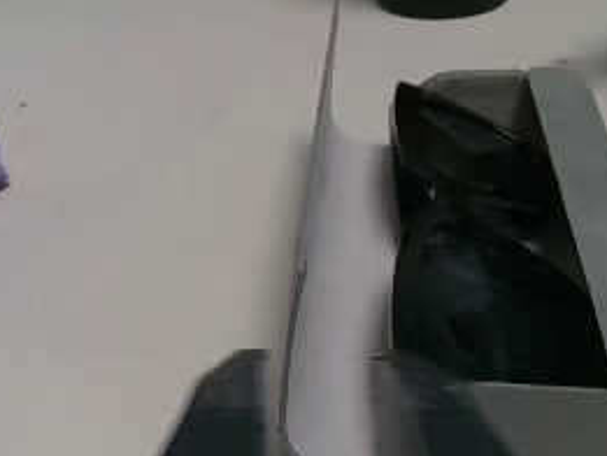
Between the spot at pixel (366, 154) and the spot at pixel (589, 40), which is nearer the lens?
the spot at pixel (366, 154)
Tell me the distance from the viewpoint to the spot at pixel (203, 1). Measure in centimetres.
approximately 45.4 cm
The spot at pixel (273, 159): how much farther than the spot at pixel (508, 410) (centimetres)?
approximately 13.7 cm
